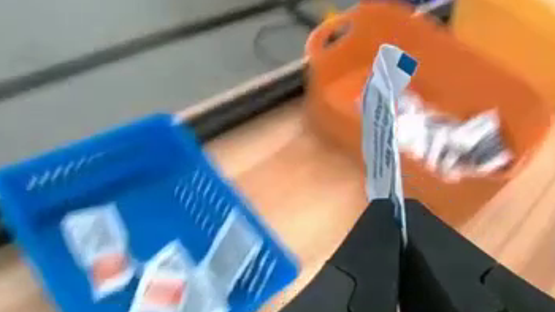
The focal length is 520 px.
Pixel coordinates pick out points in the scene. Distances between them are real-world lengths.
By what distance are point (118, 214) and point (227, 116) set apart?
0.389ft

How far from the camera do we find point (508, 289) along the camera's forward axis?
0.064m

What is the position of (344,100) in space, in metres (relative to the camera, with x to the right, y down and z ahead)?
(0.065, -0.053, 0.487)

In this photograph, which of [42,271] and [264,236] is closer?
[42,271]

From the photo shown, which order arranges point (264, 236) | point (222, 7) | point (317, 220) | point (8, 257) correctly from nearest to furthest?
1. point (264, 236)
2. point (8, 257)
3. point (317, 220)
4. point (222, 7)

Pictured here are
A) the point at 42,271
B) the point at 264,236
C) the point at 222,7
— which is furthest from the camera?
the point at 222,7

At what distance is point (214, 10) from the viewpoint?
2.008m

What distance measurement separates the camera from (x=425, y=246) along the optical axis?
80 mm

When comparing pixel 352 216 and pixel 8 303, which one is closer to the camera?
pixel 8 303

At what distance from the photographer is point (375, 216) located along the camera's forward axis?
0.309 feet

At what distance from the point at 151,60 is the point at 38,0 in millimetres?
467

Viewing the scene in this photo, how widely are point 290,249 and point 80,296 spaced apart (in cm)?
13.7

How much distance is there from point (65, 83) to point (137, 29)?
0.353 meters

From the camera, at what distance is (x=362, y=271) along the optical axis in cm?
7.2

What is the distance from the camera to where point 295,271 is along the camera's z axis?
0.299 m

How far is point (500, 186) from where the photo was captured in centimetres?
37.3

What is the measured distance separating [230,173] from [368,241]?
1.101 ft

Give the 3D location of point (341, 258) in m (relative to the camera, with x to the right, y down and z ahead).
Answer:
(0.010, 0.015, 0.077)

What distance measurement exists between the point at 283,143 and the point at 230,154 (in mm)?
47

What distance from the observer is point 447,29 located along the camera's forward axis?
2.024 feet

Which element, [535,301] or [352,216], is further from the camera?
[352,216]

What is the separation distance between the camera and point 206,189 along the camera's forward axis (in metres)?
0.352

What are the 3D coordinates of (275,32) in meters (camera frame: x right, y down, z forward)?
(-0.004, -0.477, 1.987)
